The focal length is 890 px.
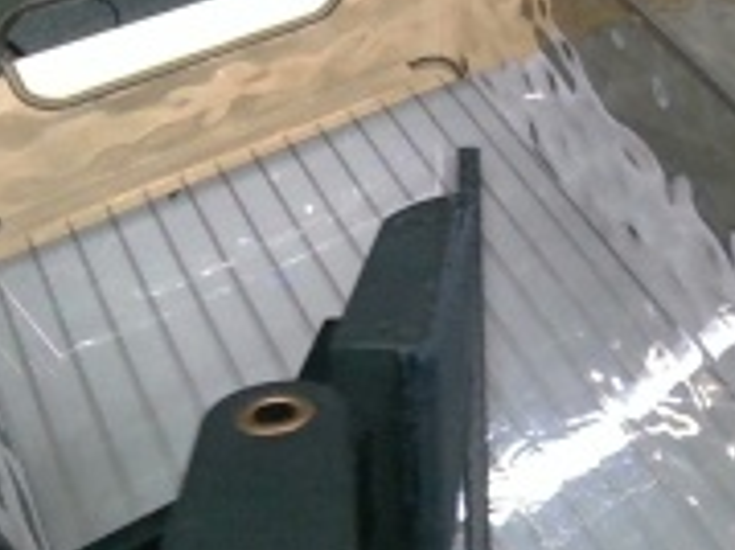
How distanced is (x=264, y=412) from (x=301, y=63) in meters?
0.194

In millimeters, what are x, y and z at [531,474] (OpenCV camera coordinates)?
(38, 45, 203)

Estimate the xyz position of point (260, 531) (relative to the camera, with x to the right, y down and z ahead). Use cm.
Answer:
(-0.6, 1.6, 6.0)

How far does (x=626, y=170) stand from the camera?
0.212 m

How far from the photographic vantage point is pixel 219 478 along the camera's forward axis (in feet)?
0.216

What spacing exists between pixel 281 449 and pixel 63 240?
197 mm

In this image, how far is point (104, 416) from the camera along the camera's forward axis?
0.728 ft

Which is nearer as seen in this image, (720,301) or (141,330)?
(720,301)

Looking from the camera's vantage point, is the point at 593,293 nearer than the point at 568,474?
No

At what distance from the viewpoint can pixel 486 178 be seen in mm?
250

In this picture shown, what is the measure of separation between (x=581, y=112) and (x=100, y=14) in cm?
12.1

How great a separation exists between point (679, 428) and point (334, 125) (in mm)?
130

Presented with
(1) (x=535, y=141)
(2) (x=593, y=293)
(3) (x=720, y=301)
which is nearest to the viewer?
(3) (x=720, y=301)

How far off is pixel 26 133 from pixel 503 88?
0.124m

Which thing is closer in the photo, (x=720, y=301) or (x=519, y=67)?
(x=720, y=301)

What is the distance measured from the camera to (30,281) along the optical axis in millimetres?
244

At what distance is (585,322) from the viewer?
0.730ft

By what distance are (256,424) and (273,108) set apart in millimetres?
195

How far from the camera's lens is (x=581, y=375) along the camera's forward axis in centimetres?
21.4

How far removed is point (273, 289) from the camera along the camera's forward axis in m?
0.236

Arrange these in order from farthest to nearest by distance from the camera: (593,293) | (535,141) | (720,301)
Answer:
(535,141) > (593,293) > (720,301)

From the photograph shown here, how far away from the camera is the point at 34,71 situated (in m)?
0.231

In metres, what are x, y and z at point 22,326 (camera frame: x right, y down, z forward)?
(-0.082, 0.012, 0.237)
